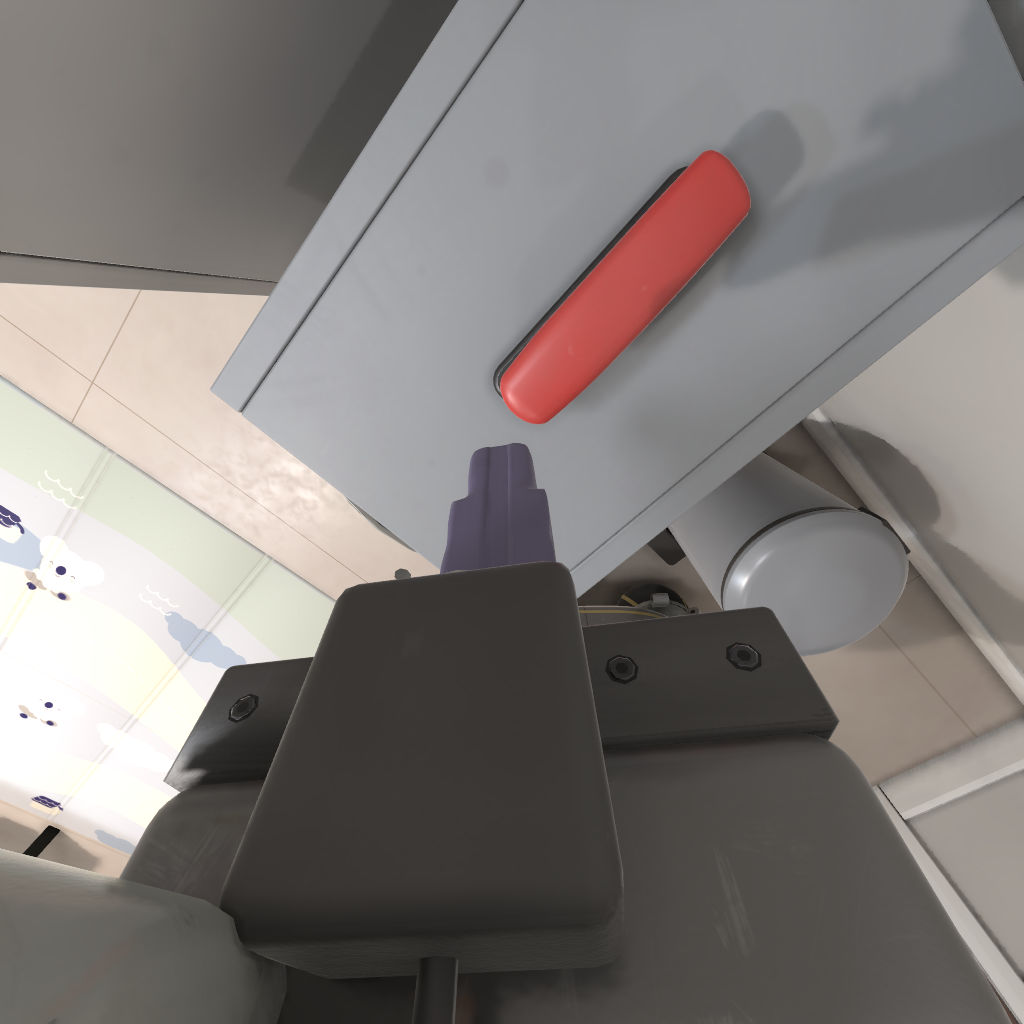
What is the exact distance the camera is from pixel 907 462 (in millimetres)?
669

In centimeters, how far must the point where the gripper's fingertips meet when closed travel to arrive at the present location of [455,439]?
13.5

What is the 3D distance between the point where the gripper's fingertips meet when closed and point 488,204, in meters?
0.166

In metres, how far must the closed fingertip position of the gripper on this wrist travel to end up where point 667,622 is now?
0.095

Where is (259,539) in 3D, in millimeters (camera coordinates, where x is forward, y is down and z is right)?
(1034, 65, -593)

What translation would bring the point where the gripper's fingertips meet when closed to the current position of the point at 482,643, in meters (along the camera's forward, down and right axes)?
(-0.110, 0.026, -0.001)

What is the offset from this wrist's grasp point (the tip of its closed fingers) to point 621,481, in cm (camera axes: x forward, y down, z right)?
(13.5, -0.8, 7.5)

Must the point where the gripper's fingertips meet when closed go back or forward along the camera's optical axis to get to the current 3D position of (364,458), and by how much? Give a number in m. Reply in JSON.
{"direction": "forward", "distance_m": 0.133}

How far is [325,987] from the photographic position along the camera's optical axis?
0.044 meters

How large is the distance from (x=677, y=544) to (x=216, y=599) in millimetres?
1120

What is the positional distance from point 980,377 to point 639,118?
424 mm

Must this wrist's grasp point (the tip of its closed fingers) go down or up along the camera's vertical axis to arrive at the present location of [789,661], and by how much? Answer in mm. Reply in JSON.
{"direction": "down", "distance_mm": 33}

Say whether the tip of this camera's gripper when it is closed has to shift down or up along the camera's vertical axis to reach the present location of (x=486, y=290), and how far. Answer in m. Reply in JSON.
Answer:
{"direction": "up", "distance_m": 0.113}

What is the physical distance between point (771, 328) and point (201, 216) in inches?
14.90

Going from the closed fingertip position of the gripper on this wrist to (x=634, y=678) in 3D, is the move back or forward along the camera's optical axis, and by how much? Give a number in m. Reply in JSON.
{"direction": "back", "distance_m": 0.093}

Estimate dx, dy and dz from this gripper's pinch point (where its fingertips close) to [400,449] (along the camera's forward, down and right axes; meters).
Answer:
(0.130, -0.029, -0.071)

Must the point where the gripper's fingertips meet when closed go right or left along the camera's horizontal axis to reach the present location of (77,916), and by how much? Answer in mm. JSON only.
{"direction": "left", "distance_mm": 22}

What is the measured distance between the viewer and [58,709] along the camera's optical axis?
1.284 metres

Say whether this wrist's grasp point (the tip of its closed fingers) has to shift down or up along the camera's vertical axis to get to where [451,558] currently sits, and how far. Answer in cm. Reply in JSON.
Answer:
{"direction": "down", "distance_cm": 2.3}

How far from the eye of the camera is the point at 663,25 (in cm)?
20.0
